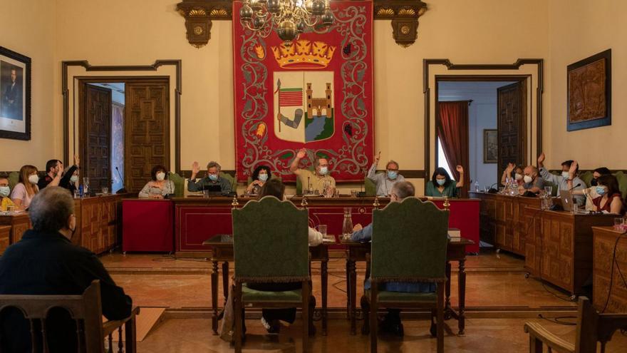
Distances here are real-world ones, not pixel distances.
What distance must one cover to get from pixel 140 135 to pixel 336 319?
571 cm

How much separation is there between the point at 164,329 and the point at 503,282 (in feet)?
12.4

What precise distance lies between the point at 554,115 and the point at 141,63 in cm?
688

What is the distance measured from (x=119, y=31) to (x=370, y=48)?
4170 mm

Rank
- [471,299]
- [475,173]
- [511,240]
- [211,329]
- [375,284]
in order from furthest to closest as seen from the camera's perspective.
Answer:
[475,173], [511,240], [471,299], [211,329], [375,284]

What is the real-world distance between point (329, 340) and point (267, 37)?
589 cm

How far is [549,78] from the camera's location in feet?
28.7

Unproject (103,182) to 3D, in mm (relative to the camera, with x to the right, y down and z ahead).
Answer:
(-3893, 106, 9695)

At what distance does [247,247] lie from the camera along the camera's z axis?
3.53 m

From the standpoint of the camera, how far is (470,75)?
8.71 meters

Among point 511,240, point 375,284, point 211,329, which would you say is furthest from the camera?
point 511,240

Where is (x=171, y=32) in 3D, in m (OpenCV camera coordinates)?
(-2.36, -2.39, 8.68)

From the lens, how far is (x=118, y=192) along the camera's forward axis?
27.3 ft

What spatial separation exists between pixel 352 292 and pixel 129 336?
2059mm

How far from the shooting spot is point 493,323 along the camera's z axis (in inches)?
175

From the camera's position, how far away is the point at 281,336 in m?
4.08

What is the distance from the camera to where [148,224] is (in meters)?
7.50

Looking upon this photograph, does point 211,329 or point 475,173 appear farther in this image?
point 475,173

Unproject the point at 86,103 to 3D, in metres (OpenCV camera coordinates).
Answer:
(-3.87, -1.25, 8.91)

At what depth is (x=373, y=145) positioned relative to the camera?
8.66 meters

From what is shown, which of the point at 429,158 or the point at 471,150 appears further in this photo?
the point at 471,150

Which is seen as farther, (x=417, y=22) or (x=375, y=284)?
(x=417, y=22)

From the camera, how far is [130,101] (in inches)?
348
